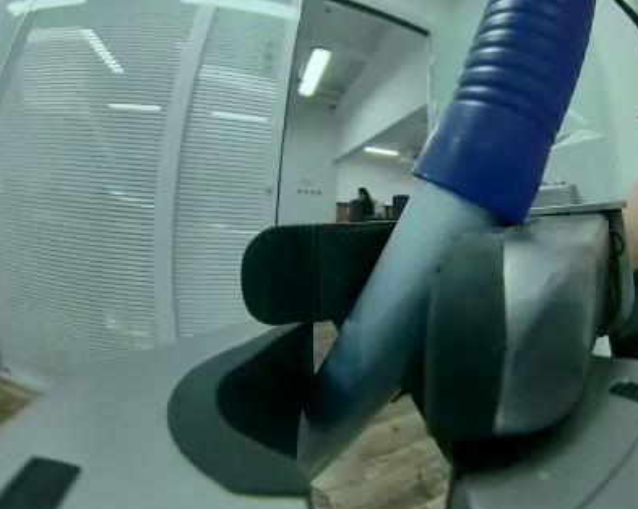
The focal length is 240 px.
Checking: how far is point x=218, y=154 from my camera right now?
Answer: 1042 millimetres
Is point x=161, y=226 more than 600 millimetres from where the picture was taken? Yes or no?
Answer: yes
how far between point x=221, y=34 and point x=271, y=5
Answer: 341 millimetres
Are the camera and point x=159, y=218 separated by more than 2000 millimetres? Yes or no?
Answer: no
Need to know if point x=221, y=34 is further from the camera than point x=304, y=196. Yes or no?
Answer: no
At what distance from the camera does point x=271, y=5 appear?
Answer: 899 millimetres
